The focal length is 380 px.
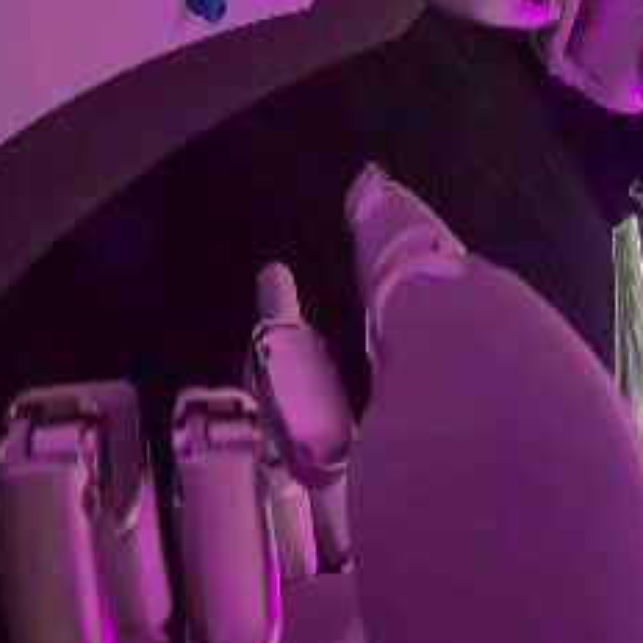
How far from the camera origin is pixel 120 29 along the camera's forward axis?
6.99 inches

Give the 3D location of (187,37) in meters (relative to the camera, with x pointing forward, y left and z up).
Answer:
(0.234, 0.099, 0.161)

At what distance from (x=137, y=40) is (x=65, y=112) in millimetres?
56

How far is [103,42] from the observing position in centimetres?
17.5

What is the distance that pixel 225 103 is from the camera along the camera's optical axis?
1.279ft

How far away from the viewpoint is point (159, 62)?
242mm

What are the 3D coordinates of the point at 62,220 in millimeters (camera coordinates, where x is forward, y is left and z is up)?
(273, 217, 69)

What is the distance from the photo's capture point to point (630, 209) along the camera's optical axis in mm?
2174

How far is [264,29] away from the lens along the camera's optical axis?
321 mm

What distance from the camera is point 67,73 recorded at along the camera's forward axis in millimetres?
169

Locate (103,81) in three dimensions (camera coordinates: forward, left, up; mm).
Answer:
(205, 142, 123)

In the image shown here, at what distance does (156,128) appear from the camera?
31.0 centimetres

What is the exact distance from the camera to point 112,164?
0.940 ft
